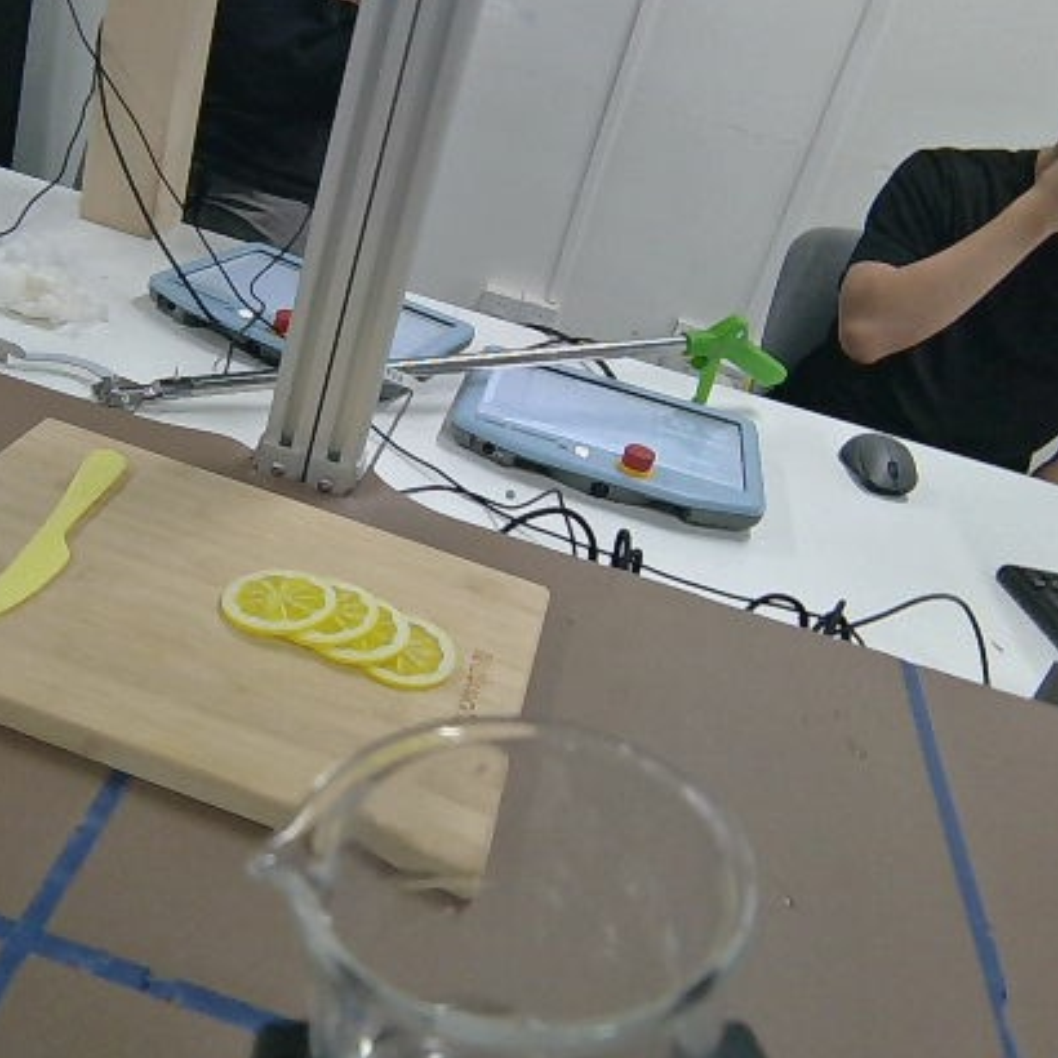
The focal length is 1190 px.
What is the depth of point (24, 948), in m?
0.437
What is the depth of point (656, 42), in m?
2.430
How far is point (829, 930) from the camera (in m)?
0.541
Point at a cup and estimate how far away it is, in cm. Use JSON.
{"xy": [509, 886], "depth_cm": 16.0}
